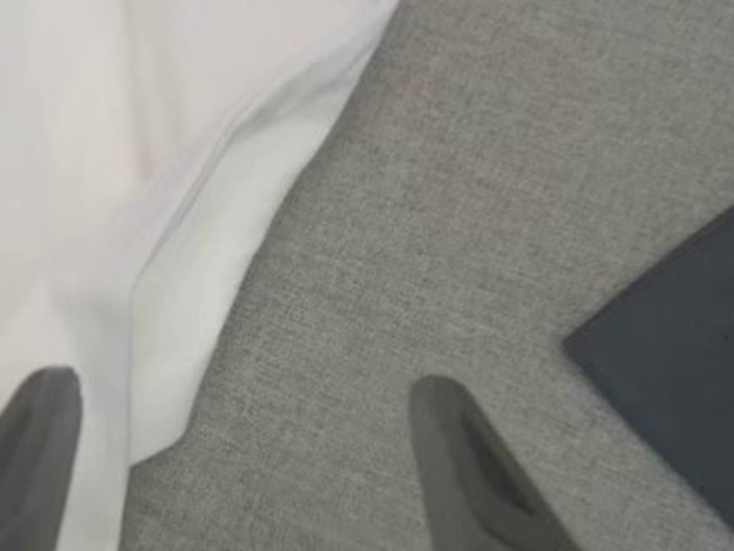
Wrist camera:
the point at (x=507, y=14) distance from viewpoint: 22 cm
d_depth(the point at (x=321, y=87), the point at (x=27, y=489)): 11 cm
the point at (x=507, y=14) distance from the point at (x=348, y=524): 13 cm
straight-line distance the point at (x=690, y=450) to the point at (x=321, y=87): 11 cm
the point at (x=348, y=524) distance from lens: 17 cm
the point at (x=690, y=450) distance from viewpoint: 18 cm
